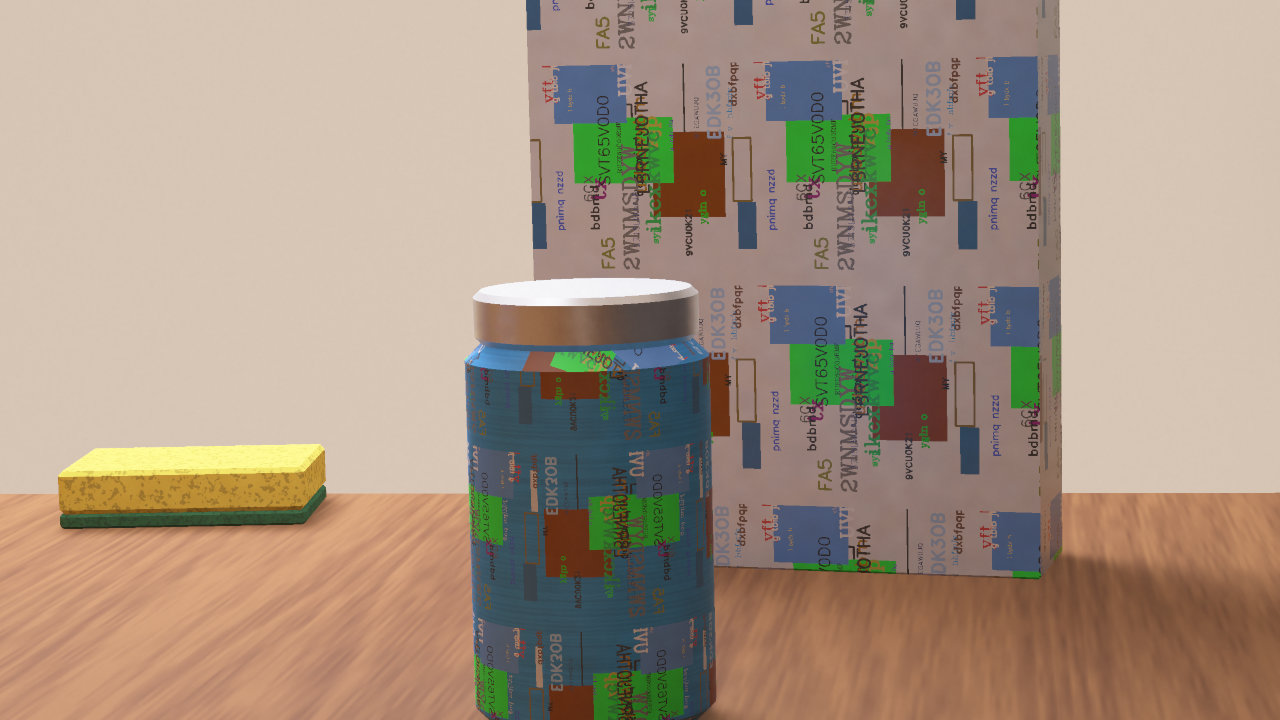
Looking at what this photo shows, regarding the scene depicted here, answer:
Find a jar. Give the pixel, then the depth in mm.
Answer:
(591, 501), 754 mm

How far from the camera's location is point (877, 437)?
3.265 feet

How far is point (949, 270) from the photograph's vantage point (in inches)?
38.56

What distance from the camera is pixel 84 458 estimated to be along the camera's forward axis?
1167 millimetres

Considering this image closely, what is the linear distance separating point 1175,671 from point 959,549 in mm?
161

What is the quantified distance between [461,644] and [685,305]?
187mm

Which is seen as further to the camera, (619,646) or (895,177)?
(895,177)

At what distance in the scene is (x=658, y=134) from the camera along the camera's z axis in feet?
3.301

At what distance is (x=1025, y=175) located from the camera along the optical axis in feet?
3.173

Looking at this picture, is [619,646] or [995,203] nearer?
[619,646]

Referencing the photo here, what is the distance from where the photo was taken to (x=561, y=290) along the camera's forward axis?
2.546ft

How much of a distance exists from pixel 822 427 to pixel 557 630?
0.860ft

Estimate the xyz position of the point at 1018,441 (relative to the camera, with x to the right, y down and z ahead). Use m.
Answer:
(0.136, 0.029, 0.980)

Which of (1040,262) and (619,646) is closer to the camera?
(619,646)

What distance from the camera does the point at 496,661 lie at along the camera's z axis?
30.45 inches

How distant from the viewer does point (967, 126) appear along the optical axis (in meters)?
0.971

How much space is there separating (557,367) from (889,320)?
0.862 feet

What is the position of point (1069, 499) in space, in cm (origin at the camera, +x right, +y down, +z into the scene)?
(18.2, 5.9, 114.9)
